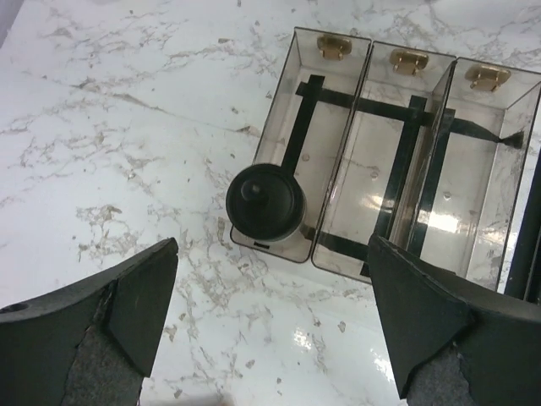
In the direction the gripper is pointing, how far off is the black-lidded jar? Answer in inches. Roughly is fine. 3in
